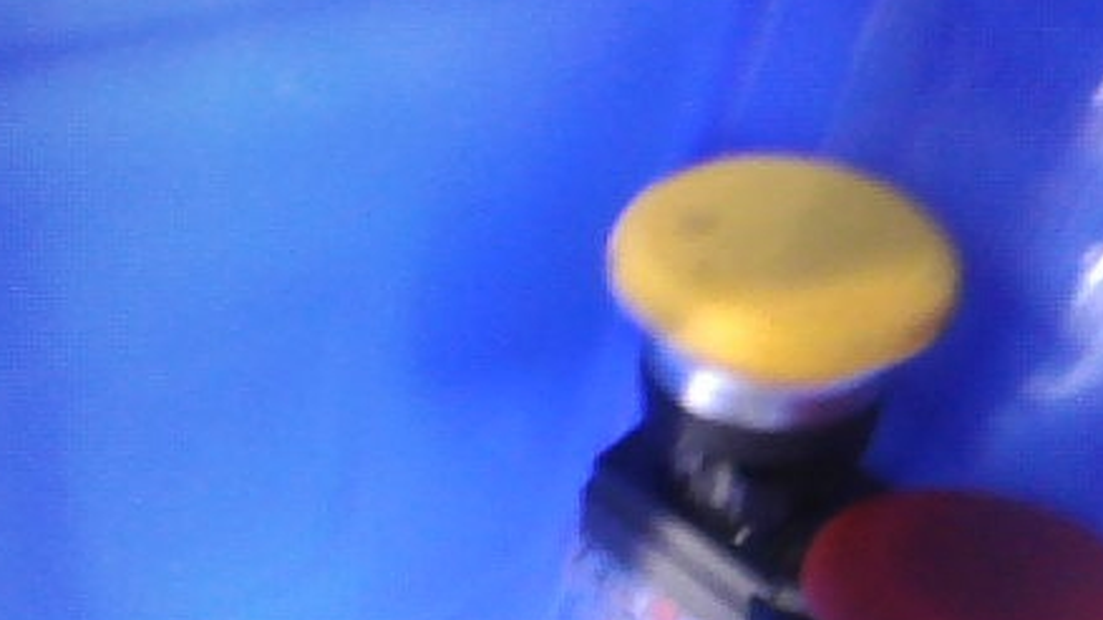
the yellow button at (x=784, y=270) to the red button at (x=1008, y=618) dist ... 1.7 inches
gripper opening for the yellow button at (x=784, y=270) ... 1.5 inches
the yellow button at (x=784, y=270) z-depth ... 5.3 inches
